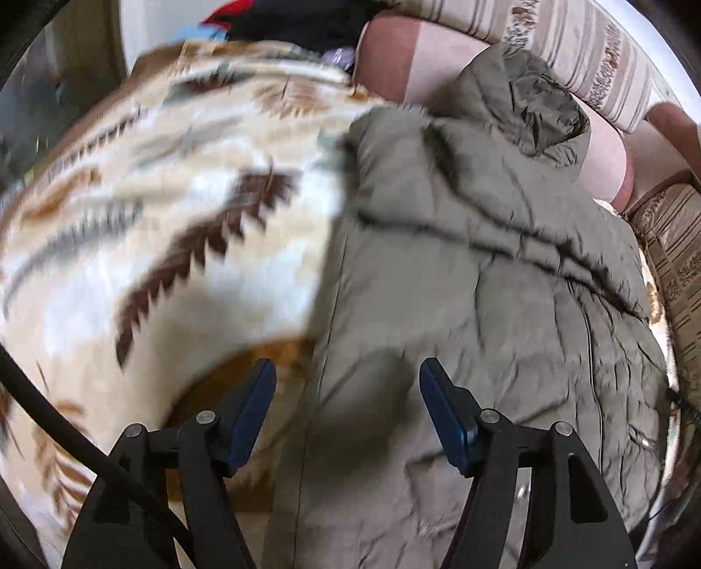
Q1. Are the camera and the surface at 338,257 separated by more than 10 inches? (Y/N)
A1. N

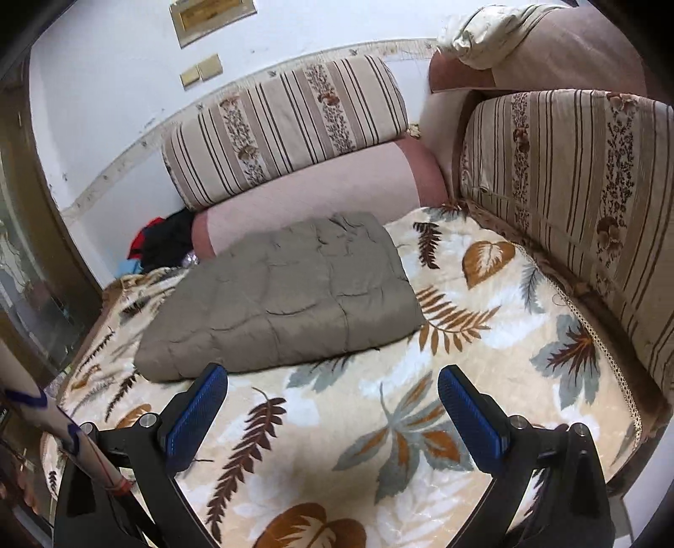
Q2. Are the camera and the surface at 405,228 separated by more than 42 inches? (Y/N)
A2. N

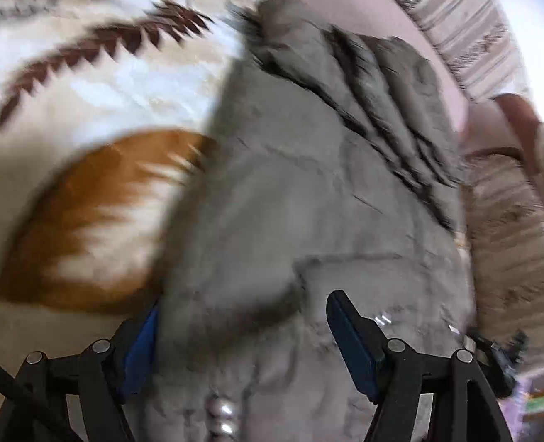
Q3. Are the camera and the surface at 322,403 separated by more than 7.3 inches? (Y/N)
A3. N

